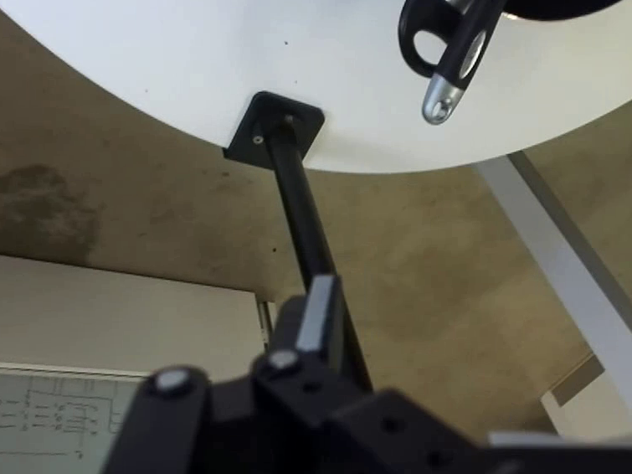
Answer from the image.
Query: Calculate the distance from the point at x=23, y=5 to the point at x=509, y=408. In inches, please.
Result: Roughly 102.9 inches.
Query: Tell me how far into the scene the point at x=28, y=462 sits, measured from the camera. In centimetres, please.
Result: Its depth is about 136.8 centimetres.
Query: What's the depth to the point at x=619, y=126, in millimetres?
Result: About 1758 millimetres from the camera.
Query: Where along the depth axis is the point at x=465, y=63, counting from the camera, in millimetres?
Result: It's about 438 millimetres away.
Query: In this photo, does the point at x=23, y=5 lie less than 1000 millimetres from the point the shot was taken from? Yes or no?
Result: yes
